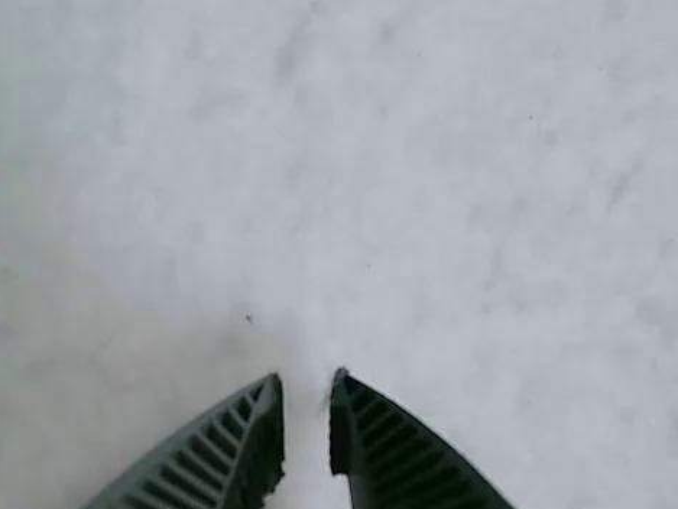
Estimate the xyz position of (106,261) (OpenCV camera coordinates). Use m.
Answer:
(-0.054, 0.002, 0.150)

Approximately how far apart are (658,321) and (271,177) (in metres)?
0.093

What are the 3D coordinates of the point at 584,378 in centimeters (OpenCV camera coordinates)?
(5.3, 2.7, 14.2)

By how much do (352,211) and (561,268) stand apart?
49mm

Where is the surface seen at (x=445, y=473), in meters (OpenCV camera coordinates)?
(0.016, 0.033, 0.098)

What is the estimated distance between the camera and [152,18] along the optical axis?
16.6 cm

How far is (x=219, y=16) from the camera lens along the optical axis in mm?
166

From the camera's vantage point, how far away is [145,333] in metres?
0.145

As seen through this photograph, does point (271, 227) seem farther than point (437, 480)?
Yes

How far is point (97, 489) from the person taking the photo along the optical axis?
0.444 ft

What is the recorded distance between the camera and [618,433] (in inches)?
5.49

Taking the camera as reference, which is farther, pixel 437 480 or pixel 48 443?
pixel 48 443

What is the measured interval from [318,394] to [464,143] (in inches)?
2.67

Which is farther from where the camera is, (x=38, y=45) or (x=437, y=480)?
(x=38, y=45)

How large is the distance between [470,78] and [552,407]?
79 millimetres

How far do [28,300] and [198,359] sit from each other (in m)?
0.042

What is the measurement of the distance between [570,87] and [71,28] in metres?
0.125

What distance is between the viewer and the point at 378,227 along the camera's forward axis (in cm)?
15.1

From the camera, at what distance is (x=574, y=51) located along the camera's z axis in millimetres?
162

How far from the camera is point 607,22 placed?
0.538ft

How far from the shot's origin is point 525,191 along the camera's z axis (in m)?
0.153
